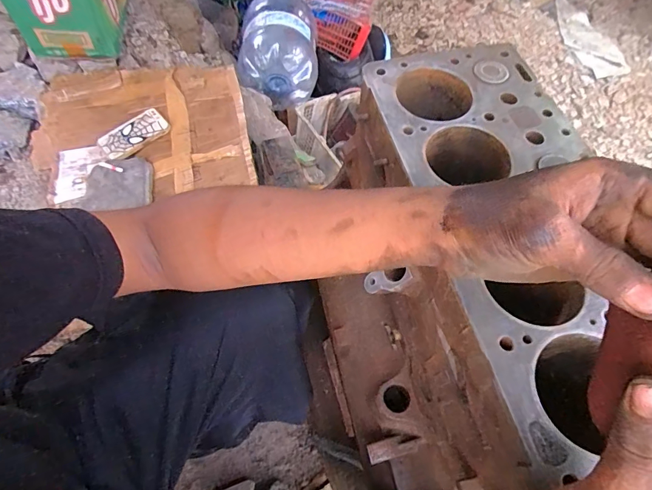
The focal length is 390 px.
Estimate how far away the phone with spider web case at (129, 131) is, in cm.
91.2
